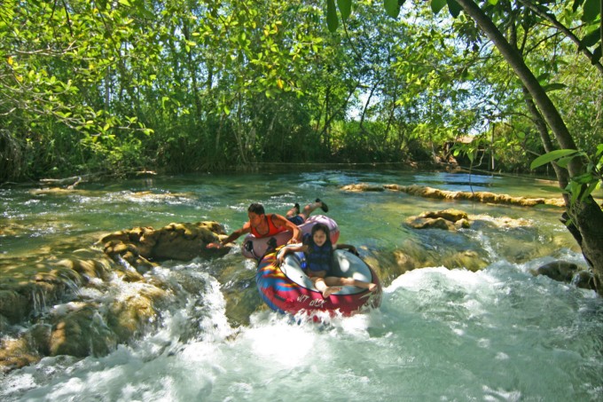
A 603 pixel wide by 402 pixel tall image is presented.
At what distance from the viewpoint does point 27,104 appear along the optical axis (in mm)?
5207

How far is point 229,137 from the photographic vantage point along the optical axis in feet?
57.1

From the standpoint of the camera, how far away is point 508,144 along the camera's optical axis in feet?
12.0

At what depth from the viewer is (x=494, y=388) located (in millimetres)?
3342

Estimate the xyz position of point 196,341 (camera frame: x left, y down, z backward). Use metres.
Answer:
(1.03, 1.38, -4.02)

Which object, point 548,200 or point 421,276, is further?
point 548,200

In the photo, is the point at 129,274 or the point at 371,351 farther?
the point at 129,274

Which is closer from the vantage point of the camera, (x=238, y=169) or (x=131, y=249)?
(x=131, y=249)

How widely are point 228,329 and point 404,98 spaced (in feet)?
10.7

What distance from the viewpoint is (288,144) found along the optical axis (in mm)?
19719

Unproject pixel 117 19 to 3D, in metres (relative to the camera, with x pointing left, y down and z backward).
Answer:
(1.93, -1.90, -4.30)

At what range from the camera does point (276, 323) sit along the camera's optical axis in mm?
4340

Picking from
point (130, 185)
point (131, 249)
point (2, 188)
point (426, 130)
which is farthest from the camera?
point (130, 185)

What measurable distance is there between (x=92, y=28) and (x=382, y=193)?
30.3 ft

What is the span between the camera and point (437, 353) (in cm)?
387

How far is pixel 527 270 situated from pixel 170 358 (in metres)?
5.05

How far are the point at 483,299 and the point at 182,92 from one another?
12.7 meters

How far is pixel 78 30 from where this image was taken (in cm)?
504

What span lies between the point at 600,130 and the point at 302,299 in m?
7.86

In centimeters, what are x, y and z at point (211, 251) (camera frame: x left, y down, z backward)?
(136, 76, -619)

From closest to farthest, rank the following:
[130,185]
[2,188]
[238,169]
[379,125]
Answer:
1. [2,188]
2. [130,185]
3. [238,169]
4. [379,125]

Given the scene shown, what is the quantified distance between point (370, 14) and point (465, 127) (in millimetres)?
16100

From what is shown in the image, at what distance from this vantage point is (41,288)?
12.6 feet
